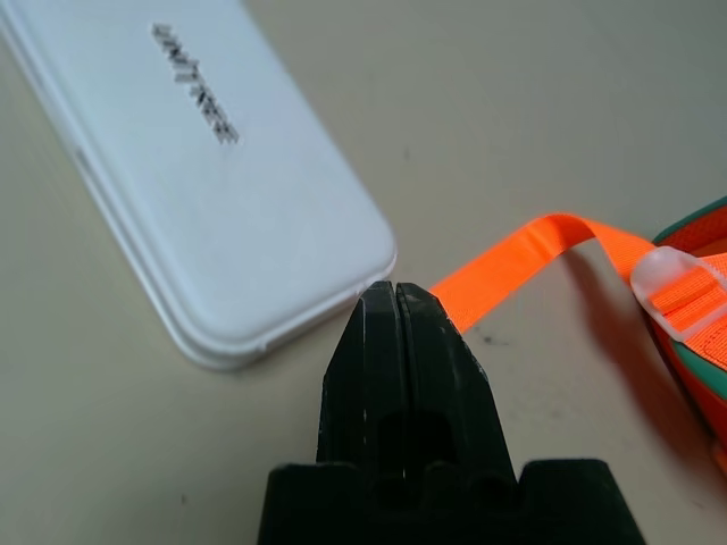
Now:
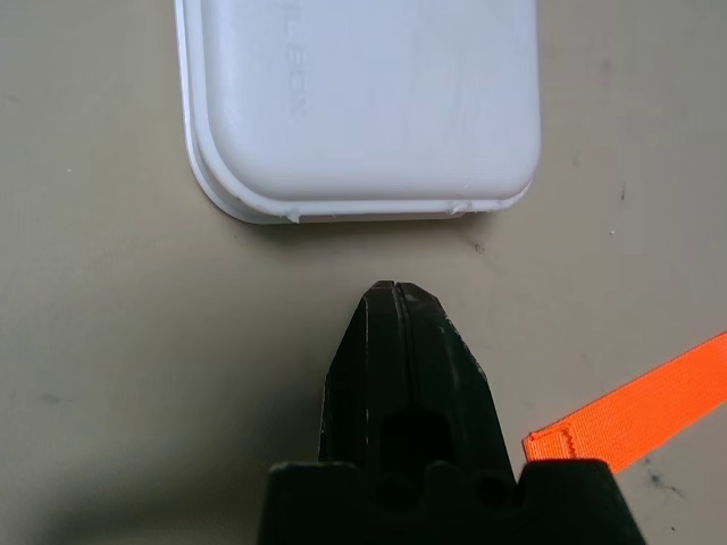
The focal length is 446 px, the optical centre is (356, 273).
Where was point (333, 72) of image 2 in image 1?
[154, 130]
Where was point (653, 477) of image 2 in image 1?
[486, 339]
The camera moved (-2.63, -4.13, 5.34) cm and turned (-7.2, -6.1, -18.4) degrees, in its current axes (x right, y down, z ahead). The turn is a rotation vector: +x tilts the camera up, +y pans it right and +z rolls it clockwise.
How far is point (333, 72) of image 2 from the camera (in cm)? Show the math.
In image 1: (154, 130)
Lens distortion: small
Corrected for the turn = (154, 130) rotated by (7.2, 6.1, 18.4) degrees = (263, 21)
Parallax in x = 263 − 333 = -70 px
Pixels from centre = 263 − 356 = -93 px
Depth = (focal length × move right − pixels from centre × move ahead) / parallax = (446 × (-2.63) − (-93) × 5.34) / (-70) = (-1172.98 − (-496.62)) / (-70) = -676.36 / (-70) = 9.7 cm
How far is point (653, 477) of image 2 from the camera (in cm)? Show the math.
In image 1: (486, 339)
Lens distortion: small
Corrected for the turn = (486, 339) rotated by (7.2, 6.1, 18.4) degrees = (516, 331)
Parallax in y = 331 − 477 = -146 px
Pixels from centre = 331 − 273 = 58 px
Depth = (focal length × move down − pixels from centre × move ahead) / parallax = (446 × (-4.13) − 58 × 5.34) / (-146) = (-1841.98 − 309.72) / (-146) = -2151.7 / (-146) = 14.7 cm
